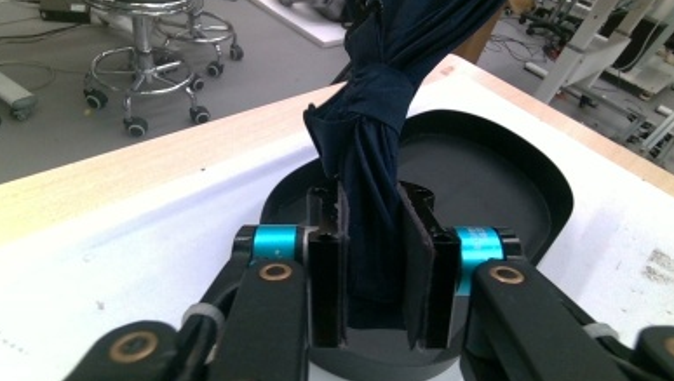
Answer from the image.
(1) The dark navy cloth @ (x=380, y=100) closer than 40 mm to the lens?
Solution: No.
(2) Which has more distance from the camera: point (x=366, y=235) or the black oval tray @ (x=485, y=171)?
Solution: The black oval tray @ (x=485, y=171).
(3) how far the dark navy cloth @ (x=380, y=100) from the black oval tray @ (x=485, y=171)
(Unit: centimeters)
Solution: 30.8 cm.
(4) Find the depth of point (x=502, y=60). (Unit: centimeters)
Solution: 255.8 cm.
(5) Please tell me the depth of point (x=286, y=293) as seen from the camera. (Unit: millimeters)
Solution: 61 mm.
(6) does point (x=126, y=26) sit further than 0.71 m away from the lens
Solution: Yes.
